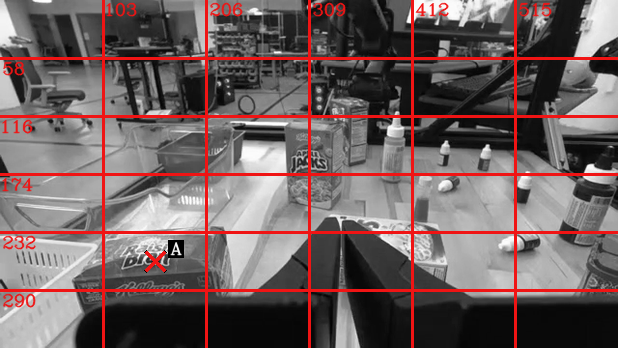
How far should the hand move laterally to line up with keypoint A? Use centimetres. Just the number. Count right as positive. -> -10.0
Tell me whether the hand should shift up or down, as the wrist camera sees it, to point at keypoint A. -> down
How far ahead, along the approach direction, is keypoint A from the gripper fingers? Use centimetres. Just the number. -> 5.4
